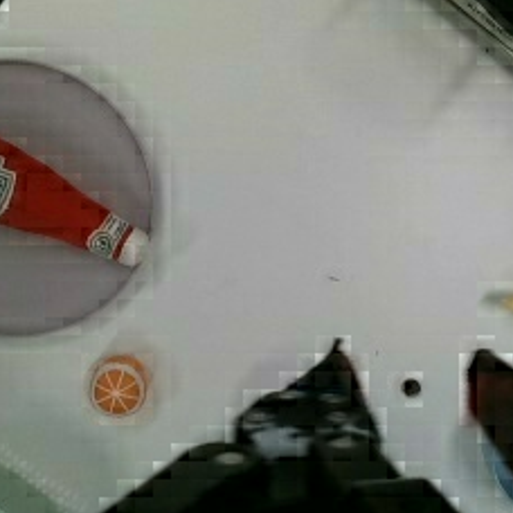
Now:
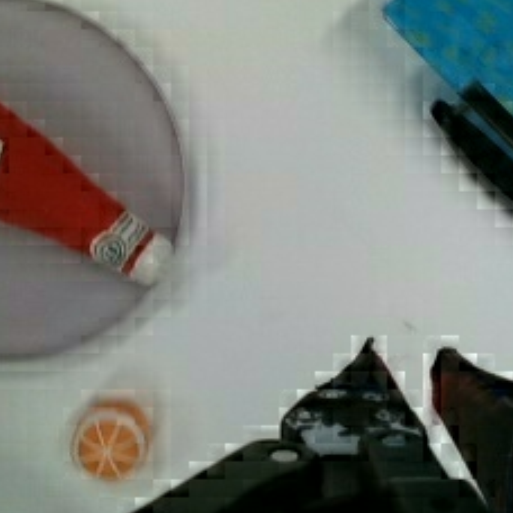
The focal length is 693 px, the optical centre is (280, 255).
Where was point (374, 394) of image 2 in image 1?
on the gripper
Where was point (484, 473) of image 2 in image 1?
on the gripper
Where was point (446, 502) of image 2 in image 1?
on the gripper
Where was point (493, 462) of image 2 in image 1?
on the gripper
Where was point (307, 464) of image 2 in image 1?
on the gripper
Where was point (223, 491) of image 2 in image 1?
on the gripper
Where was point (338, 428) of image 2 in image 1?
on the gripper
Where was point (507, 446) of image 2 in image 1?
on the gripper
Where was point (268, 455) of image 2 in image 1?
on the gripper
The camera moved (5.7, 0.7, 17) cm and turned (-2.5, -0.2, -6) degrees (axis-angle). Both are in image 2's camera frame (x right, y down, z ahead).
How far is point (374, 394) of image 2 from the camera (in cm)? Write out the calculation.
Match in image 1: it moves with the camera, so can't triangulate
Depth by eye ≈ 13.6 cm
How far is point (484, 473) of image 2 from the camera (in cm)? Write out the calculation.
Match in image 1: it moves with the camera, so can't triangulate
Depth by eye ≈ 12.2 cm
